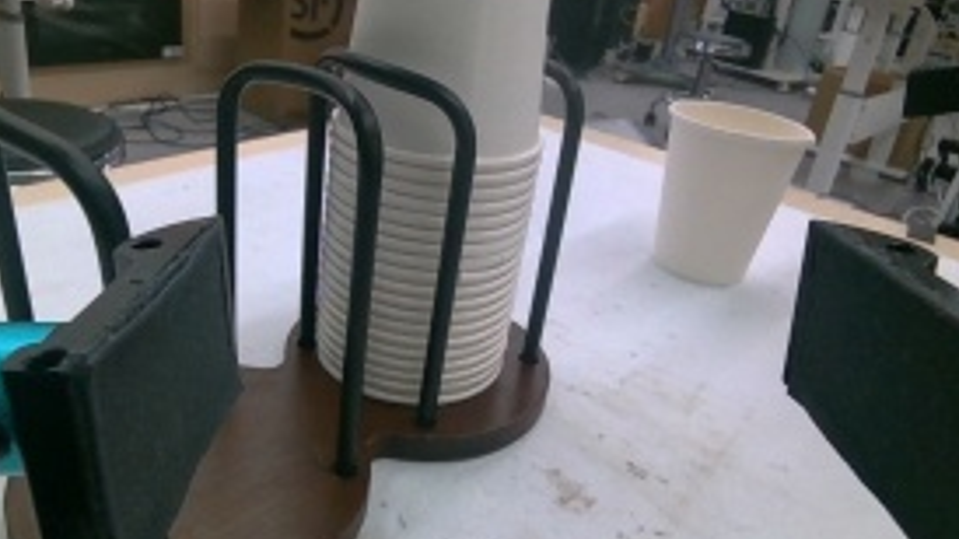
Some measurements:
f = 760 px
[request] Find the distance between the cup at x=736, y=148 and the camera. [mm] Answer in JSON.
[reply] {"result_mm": 393}
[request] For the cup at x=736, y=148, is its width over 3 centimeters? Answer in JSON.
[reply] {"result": true}
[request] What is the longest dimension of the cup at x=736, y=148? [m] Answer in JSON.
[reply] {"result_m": 0.109}
